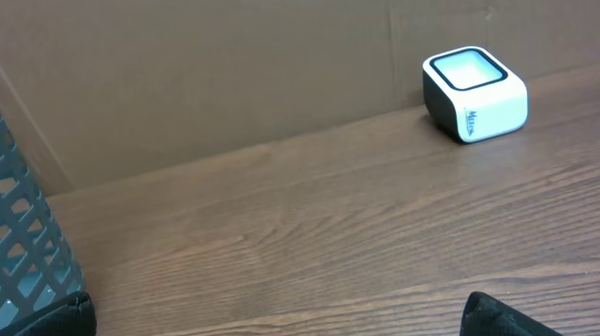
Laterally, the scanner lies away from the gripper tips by 0.246m to the right.
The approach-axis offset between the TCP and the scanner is 0.364m.
